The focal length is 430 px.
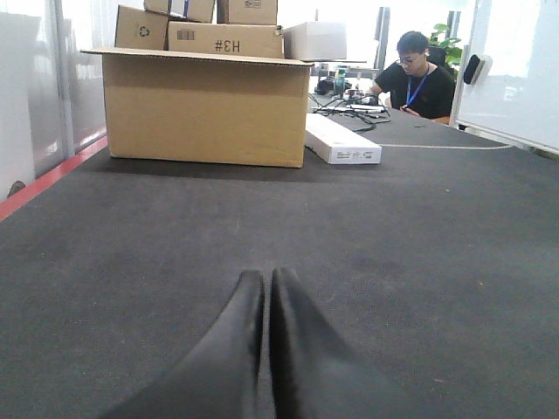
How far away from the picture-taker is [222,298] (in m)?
0.468

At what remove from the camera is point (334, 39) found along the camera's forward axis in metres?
0.879

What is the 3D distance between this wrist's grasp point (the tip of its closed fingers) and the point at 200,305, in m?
0.355

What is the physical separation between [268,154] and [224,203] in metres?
0.282

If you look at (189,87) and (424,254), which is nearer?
(424,254)

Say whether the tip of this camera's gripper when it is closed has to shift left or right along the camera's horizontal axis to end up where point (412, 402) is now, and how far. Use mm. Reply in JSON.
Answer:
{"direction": "right", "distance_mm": 20}

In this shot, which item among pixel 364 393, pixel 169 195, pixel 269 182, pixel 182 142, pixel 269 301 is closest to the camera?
pixel 364 393

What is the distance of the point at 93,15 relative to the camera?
1231 millimetres

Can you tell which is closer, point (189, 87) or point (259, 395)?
point (259, 395)

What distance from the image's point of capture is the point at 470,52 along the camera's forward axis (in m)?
1.763

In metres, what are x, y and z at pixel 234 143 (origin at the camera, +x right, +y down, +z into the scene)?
(-0.079, -0.106, 0.998)

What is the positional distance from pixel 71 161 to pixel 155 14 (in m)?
0.383

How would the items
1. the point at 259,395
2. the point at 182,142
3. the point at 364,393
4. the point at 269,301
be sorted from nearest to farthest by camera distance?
the point at 364,393 < the point at 269,301 < the point at 259,395 < the point at 182,142

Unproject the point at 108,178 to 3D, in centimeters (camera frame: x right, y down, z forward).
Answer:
(-31.9, -2.2, 86.4)

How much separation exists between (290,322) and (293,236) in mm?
554

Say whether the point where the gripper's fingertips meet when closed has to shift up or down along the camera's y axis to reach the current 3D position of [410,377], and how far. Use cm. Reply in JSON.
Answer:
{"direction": "down", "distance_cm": 13.1}

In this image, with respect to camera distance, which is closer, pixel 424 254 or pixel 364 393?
pixel 364 393

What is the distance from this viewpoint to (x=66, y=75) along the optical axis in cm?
104.1

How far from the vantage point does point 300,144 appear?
1004mm

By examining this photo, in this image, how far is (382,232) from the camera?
2.207ft

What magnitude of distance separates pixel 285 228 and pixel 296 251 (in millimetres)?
83

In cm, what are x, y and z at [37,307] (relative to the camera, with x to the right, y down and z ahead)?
(-23.2, 12.0, 43.8)

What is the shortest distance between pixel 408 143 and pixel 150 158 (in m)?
0.835

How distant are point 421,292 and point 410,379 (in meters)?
0.154

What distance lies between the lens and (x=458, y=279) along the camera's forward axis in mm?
542

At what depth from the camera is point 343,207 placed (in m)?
0.778

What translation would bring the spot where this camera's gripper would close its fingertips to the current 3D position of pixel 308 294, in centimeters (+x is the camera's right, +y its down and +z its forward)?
(4.5, 8.9, 36.7)
